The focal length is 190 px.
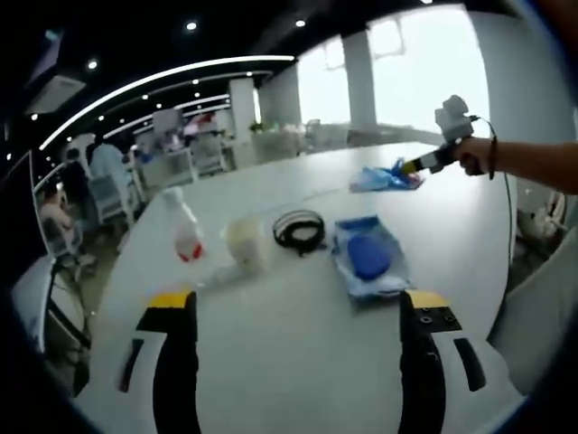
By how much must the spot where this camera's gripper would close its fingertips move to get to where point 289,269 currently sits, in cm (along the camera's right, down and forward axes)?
(-1.0, 4.9, 19.8)

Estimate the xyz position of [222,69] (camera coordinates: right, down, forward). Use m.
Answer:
(-1.892, -3.650, 3.634)

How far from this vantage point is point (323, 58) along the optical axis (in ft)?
9.413

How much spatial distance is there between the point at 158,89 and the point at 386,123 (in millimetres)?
5146

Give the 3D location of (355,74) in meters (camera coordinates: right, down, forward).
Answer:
(0.947, -2.214, 2.410)

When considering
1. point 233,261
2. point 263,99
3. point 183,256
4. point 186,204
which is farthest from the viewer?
point 263,99

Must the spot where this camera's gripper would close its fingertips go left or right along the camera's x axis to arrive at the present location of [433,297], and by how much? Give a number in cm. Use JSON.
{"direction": "right", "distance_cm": 8.0}

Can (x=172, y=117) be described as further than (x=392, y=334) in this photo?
Yes

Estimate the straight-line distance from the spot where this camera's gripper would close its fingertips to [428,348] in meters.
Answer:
0.094

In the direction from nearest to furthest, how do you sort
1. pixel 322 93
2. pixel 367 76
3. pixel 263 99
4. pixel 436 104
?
pixel 436 104, pixel 367 76, pixel 322 93, pixel 263 99

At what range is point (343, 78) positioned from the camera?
271.5 centimetres

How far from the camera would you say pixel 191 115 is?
4937mm

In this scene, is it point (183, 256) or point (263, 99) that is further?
point (263, 99)

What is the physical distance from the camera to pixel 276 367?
0.168 meters

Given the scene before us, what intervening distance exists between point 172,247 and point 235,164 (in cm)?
281.7

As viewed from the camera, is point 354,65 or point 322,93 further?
point 322,93

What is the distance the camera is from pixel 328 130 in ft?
8.593

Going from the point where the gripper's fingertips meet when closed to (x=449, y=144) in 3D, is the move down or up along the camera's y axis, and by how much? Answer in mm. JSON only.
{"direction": "up", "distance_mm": 165}

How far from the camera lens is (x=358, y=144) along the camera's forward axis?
2623 millimetres

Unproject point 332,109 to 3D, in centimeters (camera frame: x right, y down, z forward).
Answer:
(69.3, -195.7, 326.9)

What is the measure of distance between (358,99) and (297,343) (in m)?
3.249

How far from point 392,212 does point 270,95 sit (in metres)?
6.105

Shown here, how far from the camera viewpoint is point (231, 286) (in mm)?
294

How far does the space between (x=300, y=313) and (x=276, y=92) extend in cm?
586.4

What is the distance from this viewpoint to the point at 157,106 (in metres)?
4.136

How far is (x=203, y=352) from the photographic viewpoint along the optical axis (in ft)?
0.593

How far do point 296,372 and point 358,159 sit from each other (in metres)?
1.032
